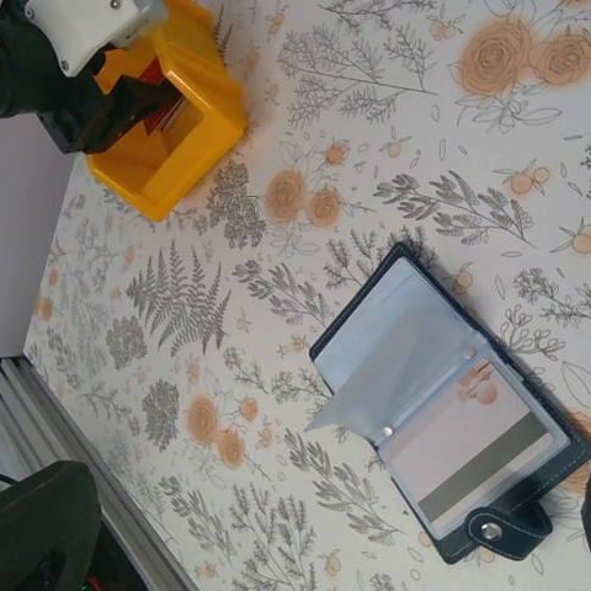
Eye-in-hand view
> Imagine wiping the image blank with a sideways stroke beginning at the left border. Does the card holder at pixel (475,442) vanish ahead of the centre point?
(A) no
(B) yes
A
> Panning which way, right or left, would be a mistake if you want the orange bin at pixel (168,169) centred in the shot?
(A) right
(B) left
A
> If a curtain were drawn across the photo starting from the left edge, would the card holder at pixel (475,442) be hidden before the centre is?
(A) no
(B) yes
A
